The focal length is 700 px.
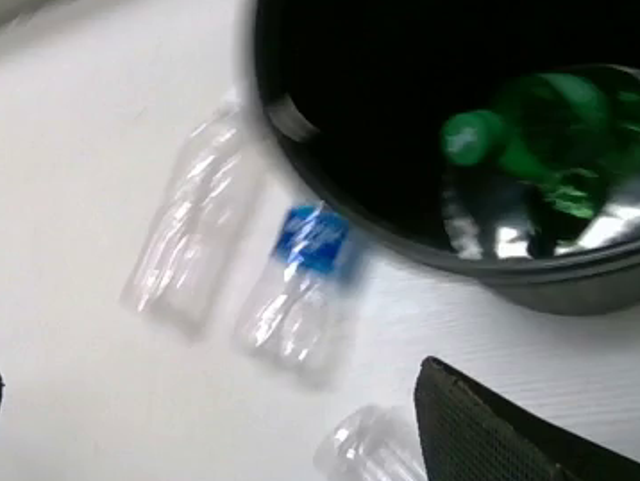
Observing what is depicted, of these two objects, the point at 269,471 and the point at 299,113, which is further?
the point at 269,471

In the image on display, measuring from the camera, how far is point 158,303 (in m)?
0.63

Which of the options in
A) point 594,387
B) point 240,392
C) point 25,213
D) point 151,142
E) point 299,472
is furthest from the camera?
point 25,213

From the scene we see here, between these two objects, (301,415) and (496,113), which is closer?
(496,113)

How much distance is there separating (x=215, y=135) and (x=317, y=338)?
8.48 inches

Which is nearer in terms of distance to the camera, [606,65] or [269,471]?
[606,65]

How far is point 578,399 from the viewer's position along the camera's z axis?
479mm

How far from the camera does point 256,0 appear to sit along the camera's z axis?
331 mm

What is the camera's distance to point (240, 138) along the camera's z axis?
0.63m

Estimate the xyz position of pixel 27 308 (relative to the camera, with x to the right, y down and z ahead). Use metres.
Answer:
(-0.302, 0.070, 0.691)

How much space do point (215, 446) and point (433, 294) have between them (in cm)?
22.0

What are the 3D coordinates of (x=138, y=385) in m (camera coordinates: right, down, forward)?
(-0.165, 0.132, 0.617)

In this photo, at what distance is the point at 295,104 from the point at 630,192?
0.25 m

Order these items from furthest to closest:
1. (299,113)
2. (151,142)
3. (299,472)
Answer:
(151,142) → (299,472) → (299,113)

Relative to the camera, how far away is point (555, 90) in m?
0.48

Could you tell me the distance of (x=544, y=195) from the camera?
19.71 inches

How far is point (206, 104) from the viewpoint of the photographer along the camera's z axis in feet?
2.15

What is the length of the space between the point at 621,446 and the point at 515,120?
0.724ft

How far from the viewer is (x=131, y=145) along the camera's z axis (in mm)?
681

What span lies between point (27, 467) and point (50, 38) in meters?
0.46

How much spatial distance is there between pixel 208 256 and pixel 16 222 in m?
0.25

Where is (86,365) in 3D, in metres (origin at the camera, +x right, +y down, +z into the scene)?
(-0.224, 0.120, 0.645)

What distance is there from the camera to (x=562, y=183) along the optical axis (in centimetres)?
49.1
